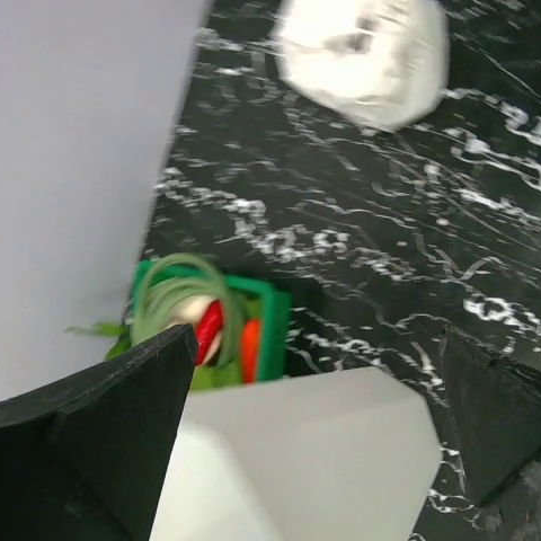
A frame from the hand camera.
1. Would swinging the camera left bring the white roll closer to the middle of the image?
No
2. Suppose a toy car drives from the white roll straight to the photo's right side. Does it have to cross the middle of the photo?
No
